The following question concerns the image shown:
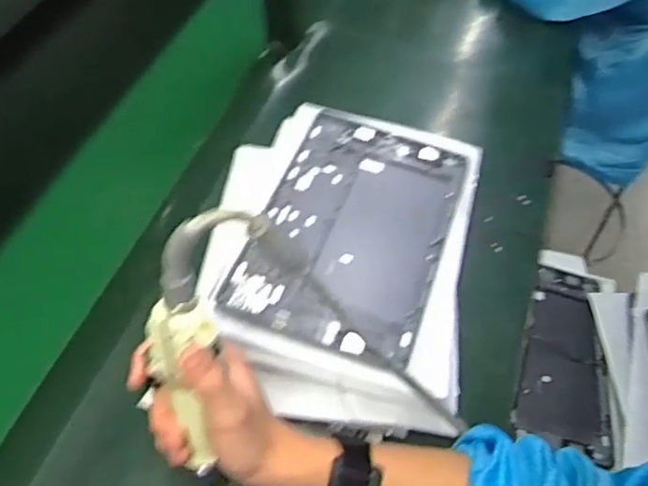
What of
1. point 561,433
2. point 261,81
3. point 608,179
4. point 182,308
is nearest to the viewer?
point 182,308

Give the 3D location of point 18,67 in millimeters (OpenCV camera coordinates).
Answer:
(-406, -233, 829)

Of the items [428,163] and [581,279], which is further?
[581,279]

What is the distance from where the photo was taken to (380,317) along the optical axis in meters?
0.518

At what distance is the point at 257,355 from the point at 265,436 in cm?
10.0

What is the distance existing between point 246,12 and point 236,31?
0.035 metres

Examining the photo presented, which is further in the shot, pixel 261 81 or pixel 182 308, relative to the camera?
pixel 261 81

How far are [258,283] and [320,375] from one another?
0.094 meters

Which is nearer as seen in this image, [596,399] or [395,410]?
[395,410]

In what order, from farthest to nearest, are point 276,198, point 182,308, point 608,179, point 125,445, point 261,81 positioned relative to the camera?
point 608,179
point 261,81
point 276,198
point 125,445
point 182,308

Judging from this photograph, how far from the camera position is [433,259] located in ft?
1.780

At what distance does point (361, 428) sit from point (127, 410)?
190mm

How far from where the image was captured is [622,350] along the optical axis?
0.718 m

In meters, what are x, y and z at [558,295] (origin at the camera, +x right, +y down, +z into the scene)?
(0.310, 0.070, 0.784)

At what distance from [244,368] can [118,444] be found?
14.7cm

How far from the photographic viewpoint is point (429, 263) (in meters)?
0.541

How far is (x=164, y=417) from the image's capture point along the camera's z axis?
41.3 centimetres

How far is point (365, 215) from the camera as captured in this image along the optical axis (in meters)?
0.573

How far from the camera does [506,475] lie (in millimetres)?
411

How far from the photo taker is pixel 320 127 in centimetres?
63.3

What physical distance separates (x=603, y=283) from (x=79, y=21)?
811 mm

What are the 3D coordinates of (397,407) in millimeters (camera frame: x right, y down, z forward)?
(59, 134, 488)

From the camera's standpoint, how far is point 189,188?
64.1 centimetres
